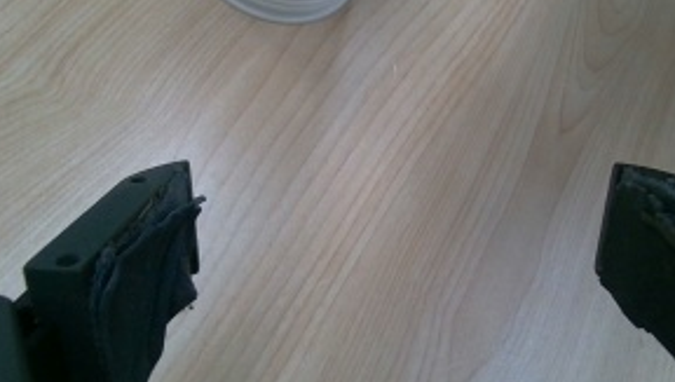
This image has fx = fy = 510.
Tell me which of pixel (268, 373) and pixel (514, 5) is more distant from the lens.
Pixel (514, 5)
Looking at this photo, what's the depth of pixel (99, 26) in inches?
About 7.6 in
Tell me whether pixel (615, 275) is closer to the camera than pixel (319, 132).
Yes
